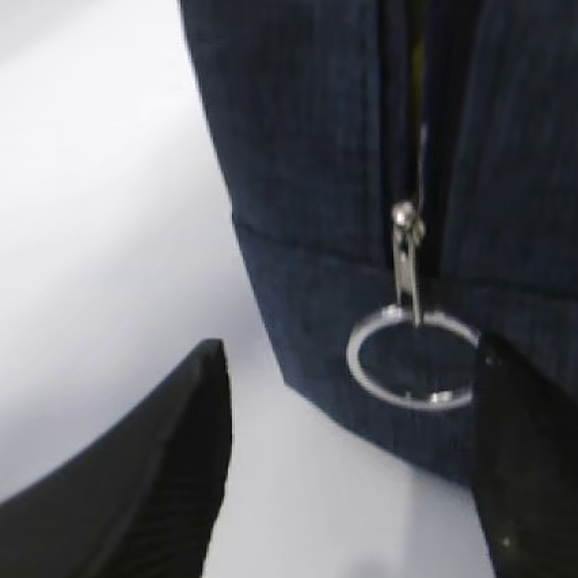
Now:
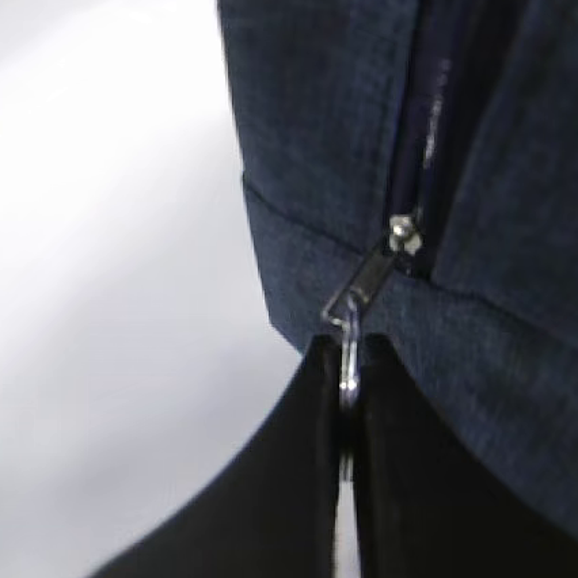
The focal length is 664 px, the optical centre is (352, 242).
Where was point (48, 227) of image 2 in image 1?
[80, 201]
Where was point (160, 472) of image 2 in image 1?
hidden
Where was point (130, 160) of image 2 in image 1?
[160, 144]
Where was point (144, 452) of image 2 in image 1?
hidden
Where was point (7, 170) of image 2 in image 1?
[41, 153]
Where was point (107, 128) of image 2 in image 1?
[138, 117]
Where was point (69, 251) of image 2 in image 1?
[101, 222]
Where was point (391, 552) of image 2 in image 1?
on the gripper
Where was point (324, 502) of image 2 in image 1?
on the gripper
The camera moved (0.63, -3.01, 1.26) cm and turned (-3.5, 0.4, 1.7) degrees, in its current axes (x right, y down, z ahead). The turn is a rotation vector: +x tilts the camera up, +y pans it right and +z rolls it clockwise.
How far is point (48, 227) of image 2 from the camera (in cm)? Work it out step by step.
Match in image 1: (80, 201)
Lens distortion: small
With the camera's turn undone = (80, 201) rotated by (3.5, -0.4, -1.7) degrees = (71, 168)
Shift in y = 168 − 227 = -59 px
Pixels from centre = 168 − 242 = -74 px
Depth = (focal length × move down − pixels from centre × move ahead) / shift = (664 × (-3.01) − (-74) × 1.26) / (-59) = (-1998.64 − (-93.24)) / (-59) = -1905.4 / (-59) = 32.3 cm
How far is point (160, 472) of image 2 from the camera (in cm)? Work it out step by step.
Match in image 1: hidden, so can't triangulate
Estimated depth ≈ 21.9 cm
